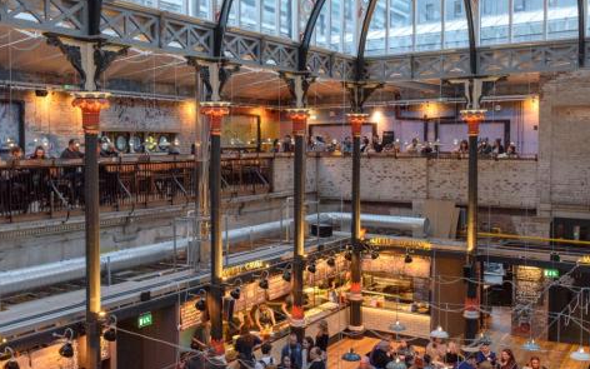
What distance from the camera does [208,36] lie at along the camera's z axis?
1330cm

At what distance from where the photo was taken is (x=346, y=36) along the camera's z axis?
1895 cm

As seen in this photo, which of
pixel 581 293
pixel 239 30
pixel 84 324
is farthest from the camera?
pixel 581 293

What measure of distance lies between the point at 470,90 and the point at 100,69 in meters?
10.8

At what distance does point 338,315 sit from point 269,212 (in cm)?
417

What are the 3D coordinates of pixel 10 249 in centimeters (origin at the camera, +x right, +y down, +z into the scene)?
(-529, 120, 1172)

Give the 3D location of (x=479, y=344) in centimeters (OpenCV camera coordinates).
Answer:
(394, 343, 1420)

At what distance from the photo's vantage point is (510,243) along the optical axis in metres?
19.3

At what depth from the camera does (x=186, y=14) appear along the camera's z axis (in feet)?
42.6

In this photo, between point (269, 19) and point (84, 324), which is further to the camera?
point (269, 19)

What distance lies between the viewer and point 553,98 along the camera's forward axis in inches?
754

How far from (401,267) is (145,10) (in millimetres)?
10865

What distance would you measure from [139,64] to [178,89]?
2.82m

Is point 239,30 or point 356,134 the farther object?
point 356,134

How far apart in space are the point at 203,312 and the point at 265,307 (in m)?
3.14

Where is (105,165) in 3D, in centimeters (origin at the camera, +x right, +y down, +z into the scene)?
(-420, -42, 1404)

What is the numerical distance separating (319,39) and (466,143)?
22.9ft

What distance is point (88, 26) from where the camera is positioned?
10404 millimetres

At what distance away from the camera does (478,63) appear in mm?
17541

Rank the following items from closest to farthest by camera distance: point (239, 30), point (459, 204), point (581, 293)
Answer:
point (239, 30) → point (581, 293) → point (459, 204)

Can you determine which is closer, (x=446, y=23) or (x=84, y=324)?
(x=84, y=324)

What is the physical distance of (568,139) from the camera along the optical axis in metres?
19.1

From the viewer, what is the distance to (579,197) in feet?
62.4
